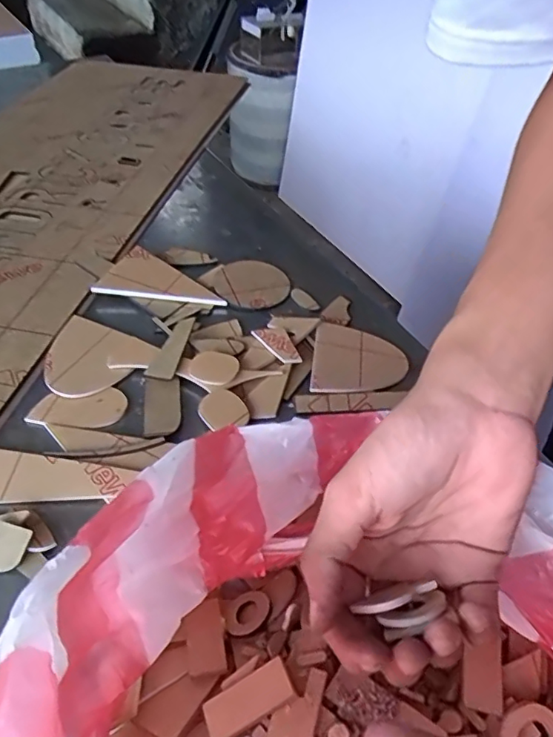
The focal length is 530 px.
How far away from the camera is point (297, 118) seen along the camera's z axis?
1938mm

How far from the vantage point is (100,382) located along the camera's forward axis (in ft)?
1.36

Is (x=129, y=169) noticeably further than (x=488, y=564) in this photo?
Yes

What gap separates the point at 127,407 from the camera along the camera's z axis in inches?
15.79

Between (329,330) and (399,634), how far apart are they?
287mm

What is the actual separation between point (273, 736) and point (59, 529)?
179 millimetres

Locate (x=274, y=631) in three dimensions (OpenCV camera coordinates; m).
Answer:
(-0.001, 0.134, 0.273)

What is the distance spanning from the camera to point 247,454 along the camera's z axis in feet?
0.94

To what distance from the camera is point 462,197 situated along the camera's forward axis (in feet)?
4.57

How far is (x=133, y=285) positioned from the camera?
0.49 metres

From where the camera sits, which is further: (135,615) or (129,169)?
(129,169)

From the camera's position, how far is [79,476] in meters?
0.35

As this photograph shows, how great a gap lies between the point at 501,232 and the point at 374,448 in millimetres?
148

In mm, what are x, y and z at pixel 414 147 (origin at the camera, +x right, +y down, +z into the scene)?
(489, -784, 1901)

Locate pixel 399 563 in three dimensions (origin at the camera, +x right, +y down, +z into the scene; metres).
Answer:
(0.055, 0.088, 0.241)

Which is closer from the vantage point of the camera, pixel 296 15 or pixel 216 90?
pixel 216 90

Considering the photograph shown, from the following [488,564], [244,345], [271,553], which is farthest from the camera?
[244,345]

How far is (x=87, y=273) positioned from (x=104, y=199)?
14.4cm

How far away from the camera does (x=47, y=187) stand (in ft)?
2.03

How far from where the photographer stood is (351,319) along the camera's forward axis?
0.48 m

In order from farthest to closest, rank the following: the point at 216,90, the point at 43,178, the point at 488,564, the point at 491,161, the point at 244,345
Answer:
the point at 491,161 → the point at 216,90 → the point at 43,178 → the point at 244,345 → the point at 488,564

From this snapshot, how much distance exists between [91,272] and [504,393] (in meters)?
0.40

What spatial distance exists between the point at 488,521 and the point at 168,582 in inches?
5.95
